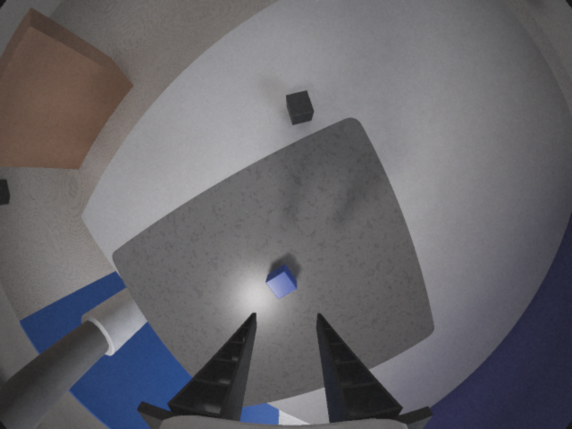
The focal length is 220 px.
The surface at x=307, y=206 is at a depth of 231 millimeters.
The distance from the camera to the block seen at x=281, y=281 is 216 millimeters.
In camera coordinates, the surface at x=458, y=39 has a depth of 195 millimeters.
